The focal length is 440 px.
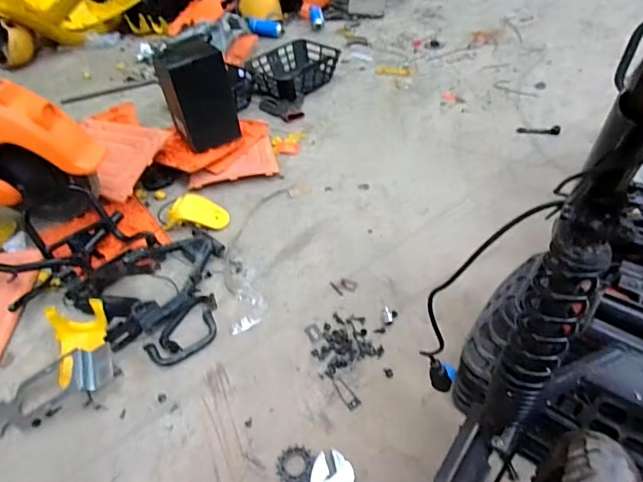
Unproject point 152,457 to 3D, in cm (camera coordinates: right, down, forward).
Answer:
(-28.9, 36.9, 74.4)

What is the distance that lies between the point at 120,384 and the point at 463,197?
93.5 centimetres

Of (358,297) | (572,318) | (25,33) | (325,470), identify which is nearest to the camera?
(572,318)

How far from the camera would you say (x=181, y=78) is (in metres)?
1.15

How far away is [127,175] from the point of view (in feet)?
3.88

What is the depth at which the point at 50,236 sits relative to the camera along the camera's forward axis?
1.11m

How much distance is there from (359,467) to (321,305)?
341 mm

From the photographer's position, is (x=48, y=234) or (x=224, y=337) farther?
(x=48, y=234)

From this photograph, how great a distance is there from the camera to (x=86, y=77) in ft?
6.18

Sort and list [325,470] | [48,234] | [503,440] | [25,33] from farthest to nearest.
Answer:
[25,33] → [48,234] → [325,470] → [503,440]

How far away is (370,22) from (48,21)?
1.49 metres

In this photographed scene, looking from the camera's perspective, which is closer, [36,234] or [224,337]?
[224,337]

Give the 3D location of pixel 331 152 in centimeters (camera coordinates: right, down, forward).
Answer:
(3.0, -27.8, 137.2)

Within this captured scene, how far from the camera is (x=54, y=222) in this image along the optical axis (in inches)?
44.62

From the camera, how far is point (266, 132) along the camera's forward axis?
1404mm

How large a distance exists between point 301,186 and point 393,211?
27.7cm

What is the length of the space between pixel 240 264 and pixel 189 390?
0.32 metres

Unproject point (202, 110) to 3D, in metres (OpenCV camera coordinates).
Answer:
(-0.339, -0.370, 1.237)

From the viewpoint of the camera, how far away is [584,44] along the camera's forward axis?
1737mm

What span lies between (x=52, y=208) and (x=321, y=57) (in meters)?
1.09

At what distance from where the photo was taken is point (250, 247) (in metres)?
1.09

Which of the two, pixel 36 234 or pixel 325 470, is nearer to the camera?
pixel 325 470

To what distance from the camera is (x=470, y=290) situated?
38.15 inches
